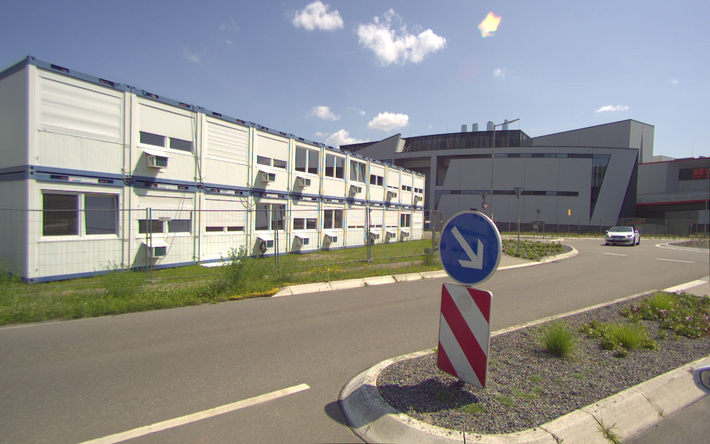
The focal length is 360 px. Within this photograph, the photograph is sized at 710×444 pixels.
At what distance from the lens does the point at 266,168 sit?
1640cm

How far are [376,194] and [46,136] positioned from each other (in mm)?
18197

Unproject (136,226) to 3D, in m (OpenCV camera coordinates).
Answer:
(-7.12, 0.06, 11.71)

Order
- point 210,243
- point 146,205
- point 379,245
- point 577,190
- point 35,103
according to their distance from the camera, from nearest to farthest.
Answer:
point 35,103 < point 146,205 < point 210,243 < point 379,245 < point 577,190

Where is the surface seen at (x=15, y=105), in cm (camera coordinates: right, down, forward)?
(-896, -300, 953)

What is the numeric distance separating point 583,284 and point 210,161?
41.9ft

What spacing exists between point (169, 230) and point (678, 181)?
280 feet

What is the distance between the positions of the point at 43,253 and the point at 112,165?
9.63 feet

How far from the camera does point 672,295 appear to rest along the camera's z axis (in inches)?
261

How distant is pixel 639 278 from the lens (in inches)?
393

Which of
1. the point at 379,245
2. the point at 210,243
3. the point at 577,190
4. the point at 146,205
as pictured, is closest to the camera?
the point at 146,205

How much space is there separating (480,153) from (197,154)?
59991mm

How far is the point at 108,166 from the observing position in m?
10.9

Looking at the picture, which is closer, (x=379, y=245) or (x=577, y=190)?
(x=379, y=245)

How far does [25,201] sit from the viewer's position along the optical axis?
366 inches

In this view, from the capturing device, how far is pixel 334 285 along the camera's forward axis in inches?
324

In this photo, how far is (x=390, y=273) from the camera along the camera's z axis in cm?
950

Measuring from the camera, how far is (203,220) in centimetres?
1373

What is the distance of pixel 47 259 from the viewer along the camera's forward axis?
9.74 m

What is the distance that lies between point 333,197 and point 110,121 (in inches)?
457

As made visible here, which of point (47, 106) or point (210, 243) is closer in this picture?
point (47, 106)

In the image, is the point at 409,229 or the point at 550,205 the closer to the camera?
the point at 409,229

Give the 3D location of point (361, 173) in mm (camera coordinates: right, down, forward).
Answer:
(252, -3200, 23553)
